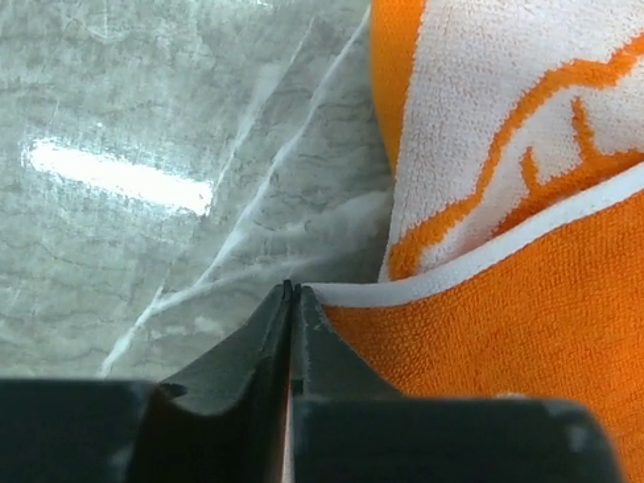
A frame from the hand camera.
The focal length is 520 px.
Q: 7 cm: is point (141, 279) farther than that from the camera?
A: yep
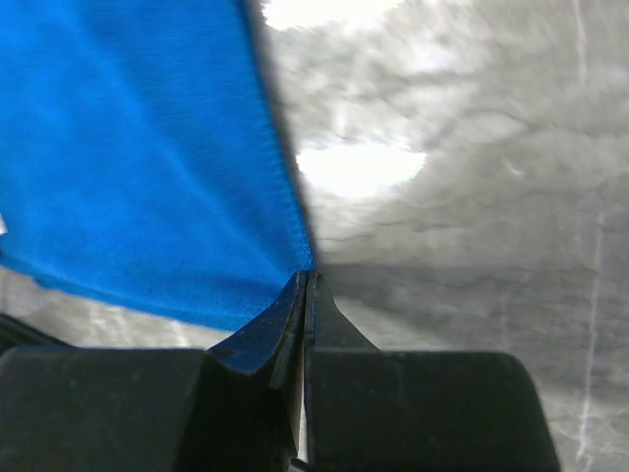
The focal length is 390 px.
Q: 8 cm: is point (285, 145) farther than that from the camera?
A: yep
